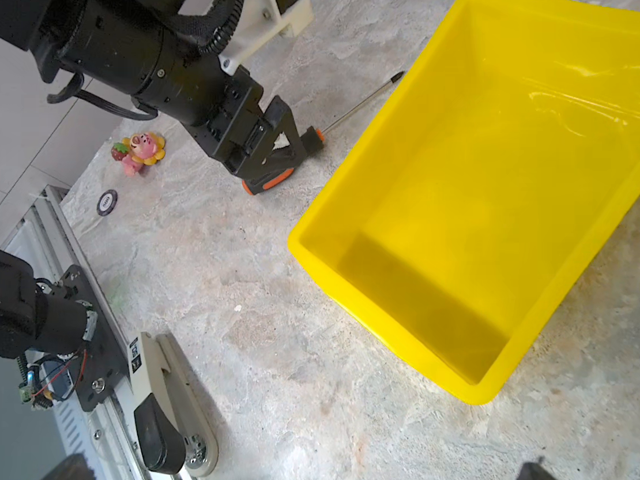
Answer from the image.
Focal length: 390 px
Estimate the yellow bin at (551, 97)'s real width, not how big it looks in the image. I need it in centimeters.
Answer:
Maybe 25.6 cm.
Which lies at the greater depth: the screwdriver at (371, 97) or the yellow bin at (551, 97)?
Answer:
Looks like the screwdriver.
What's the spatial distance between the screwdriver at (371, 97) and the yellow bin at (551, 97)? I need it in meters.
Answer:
The distance is about 0.173 m.
